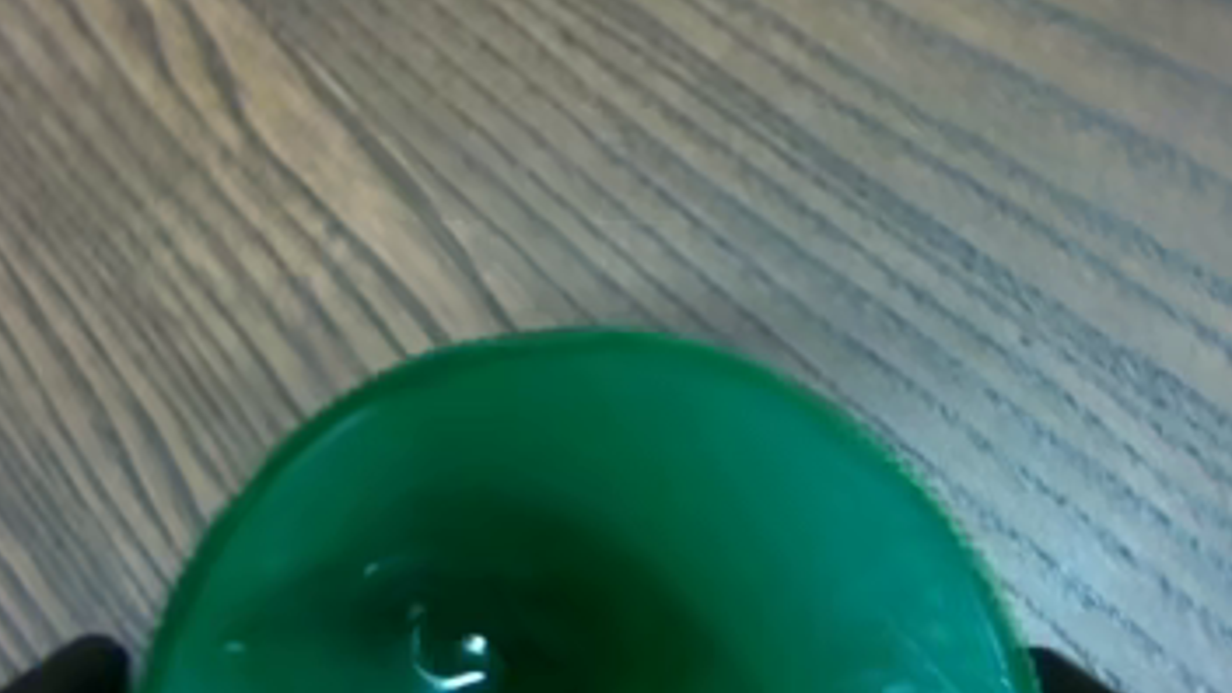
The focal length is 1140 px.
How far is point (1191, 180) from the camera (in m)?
0.173
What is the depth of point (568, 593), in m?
0.079
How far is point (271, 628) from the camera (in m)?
0.078
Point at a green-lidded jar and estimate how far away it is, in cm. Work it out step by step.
Position in the image: (589, 663)
Edge pixels: (162, 626), (1009, 626)
Size in the image = 1009 - 162 = 847 px
True size ≈ 5.9 cm
Depth = focal length * true size / size in the image = 1140 * 5.9 / 847 = 7.9 cm
